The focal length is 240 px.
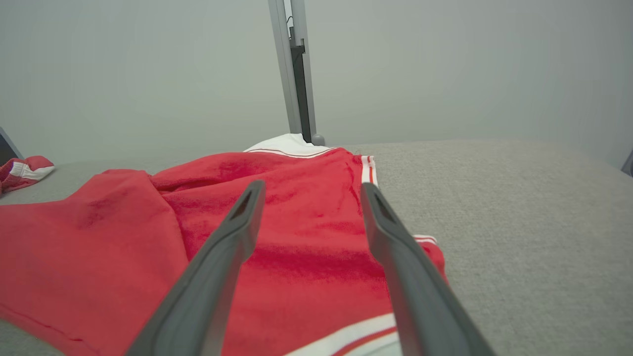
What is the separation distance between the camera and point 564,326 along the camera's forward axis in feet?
0.449

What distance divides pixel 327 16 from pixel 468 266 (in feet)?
1.974

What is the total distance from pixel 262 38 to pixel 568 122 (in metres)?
0.835

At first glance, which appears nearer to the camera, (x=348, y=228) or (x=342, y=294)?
(x=342, y=294)

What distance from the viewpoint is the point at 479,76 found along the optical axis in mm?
586

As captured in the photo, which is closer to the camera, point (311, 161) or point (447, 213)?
point (447, 213)

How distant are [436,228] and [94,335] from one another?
0.870 feet

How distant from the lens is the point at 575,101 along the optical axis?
591 millimetres

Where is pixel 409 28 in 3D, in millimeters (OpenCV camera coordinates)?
(213, -381, 547)

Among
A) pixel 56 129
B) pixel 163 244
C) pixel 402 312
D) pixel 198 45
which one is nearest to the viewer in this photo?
pixel 402 312

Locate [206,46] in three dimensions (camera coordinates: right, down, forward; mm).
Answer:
(-276, -370, 596)

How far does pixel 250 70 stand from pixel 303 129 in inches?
8.10

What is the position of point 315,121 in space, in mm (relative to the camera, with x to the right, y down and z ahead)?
(-3, -209, 692)

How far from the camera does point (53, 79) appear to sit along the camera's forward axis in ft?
2.160

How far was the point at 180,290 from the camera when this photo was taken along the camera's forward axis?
2.38 inches

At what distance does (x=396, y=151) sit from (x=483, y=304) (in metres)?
0.241

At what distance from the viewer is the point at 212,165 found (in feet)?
0.891

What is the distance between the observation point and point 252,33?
0.574m

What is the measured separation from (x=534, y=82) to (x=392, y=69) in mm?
355

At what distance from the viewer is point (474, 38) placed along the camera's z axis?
54.4cm

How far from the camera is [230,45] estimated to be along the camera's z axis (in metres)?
0.591

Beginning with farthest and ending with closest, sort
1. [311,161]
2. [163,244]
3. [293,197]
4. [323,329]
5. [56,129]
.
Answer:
[56,129], [311,161], [293,197], [163,244], [323,329]

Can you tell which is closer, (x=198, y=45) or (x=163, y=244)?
(x=163, y=244)
